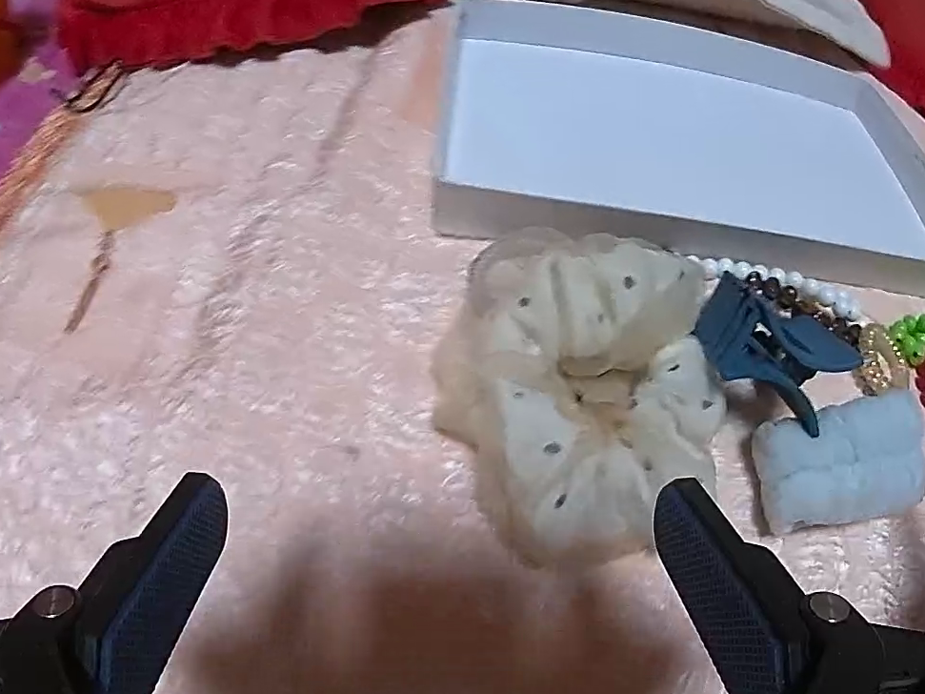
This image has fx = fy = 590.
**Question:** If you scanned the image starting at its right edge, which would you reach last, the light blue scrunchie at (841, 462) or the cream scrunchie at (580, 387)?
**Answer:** the cream scrunchie

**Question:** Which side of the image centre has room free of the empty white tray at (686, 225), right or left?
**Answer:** left

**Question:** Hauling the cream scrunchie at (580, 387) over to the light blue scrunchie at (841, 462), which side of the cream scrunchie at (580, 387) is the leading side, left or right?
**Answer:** right

